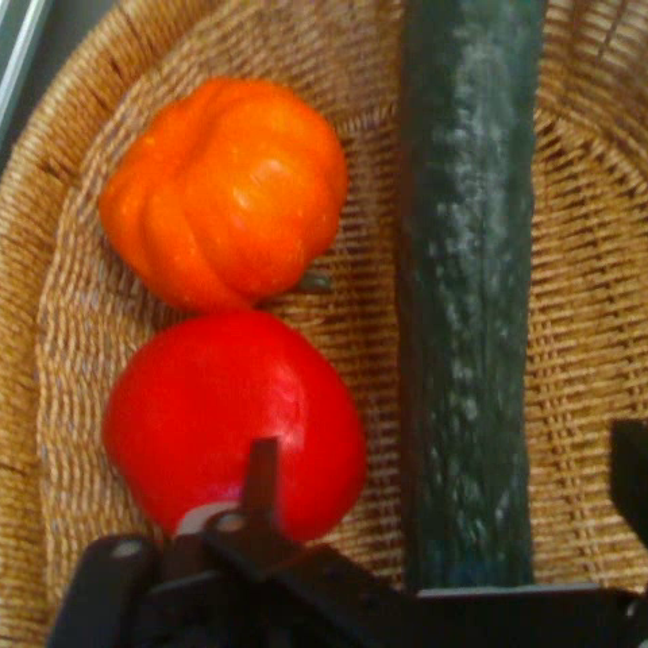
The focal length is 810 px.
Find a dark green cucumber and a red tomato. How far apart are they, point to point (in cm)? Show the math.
Dark green cucumber: pixel (465, 299), depth ≈ 19.2 cm
Red tomato: pixel (227, 420), depth ≈ 21.5 cm
Gap in the image plane ≈ 6.6 cm
Depth gap = 21.5 - 19.2 = 2.3 cm
Straight-line distance = √(gap in the image plane² + depth gap²) = √(6.6² + 2.3²) = 7.0 cm
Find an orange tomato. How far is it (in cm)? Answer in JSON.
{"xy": [223, 189], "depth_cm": 23.9}
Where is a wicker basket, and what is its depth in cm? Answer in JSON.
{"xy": [24, 407], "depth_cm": 26.3}
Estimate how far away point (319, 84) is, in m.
0.30
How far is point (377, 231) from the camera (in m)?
0.29
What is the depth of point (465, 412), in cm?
19.2
